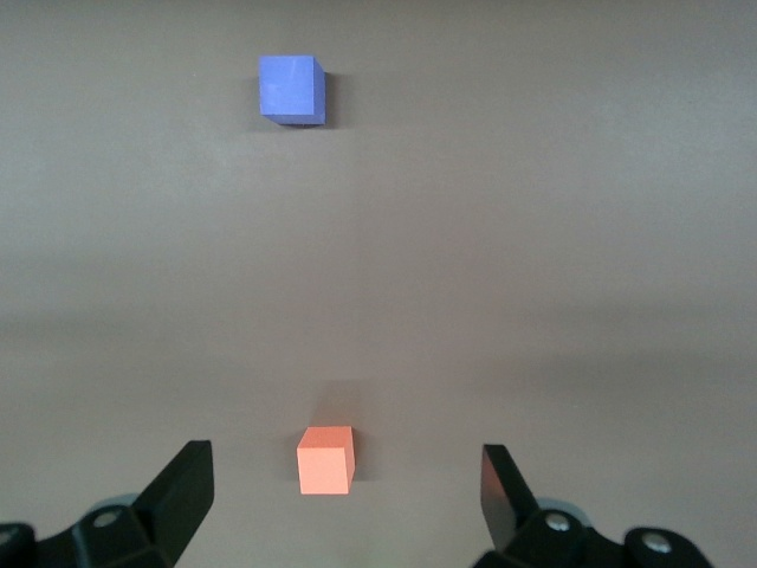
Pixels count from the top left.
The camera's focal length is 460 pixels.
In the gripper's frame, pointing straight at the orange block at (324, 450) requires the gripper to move down.
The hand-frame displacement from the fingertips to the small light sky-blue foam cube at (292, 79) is 0.08 m left, 0.24 m up and 0.35 m forward.
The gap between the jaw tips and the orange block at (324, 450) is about 0.43 m.
